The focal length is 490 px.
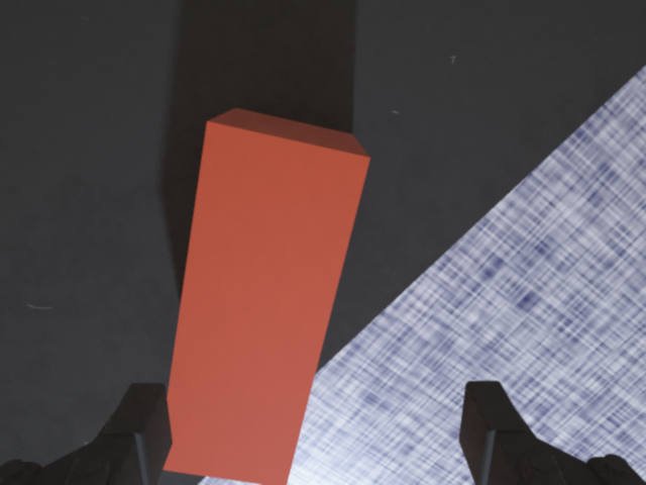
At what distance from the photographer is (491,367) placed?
21.6 cm

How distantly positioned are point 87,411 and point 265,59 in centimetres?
16.9

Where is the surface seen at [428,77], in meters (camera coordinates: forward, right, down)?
(0.174, 0.038, -0.059)

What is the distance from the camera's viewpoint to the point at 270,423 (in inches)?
6.14

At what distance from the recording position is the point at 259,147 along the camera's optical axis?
12.7 cm

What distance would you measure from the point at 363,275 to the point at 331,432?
8.1 cm

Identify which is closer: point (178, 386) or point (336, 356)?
point (178, 386)

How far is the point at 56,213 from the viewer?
0.19 m

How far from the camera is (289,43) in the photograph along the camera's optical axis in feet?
0.55

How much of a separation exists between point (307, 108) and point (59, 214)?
10.3cm

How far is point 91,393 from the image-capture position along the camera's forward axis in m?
0.21

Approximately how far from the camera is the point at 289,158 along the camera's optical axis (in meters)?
0.13

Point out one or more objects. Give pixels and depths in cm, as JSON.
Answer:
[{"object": "block", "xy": [258, 291], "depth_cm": 14.1}]

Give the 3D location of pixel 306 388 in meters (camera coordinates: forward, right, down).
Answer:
(0.152, -0.005, 0.046)

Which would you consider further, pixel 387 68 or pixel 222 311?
pixel 387 68

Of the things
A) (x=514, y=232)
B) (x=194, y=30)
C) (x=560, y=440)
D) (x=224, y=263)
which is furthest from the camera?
(x=560, y=440)

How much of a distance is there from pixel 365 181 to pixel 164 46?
8.6cm

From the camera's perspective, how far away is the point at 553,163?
0.614ft
